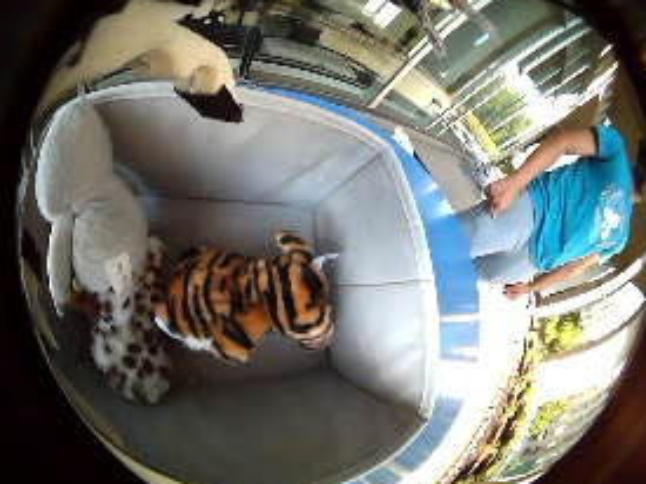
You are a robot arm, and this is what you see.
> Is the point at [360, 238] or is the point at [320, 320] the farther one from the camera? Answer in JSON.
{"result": "point at [360, 238]"}
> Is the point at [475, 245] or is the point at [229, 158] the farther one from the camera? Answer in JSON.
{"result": "point at [475, 245]"}
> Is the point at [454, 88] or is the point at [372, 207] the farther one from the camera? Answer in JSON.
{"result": "point at [454, 88]"}
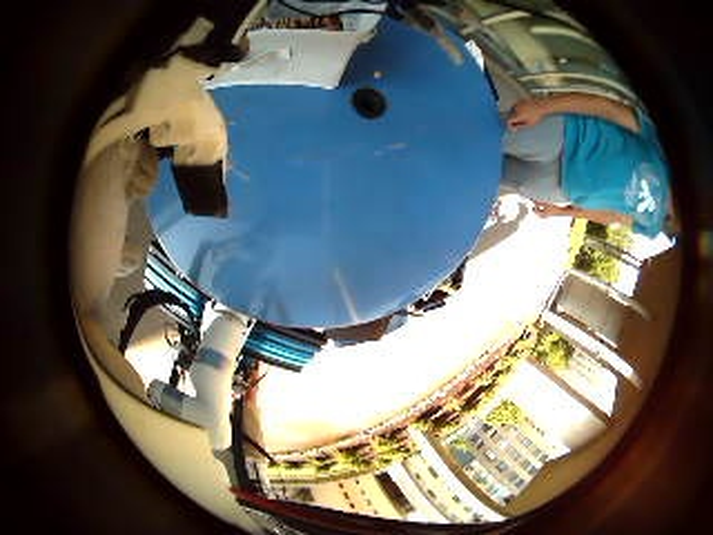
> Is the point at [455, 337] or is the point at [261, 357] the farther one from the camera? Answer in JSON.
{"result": "point at [455, 337]"}
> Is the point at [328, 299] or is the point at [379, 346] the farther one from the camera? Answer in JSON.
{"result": "point at [379, 346]"}
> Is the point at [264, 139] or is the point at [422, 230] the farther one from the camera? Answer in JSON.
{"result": "point at [422, 230]"}
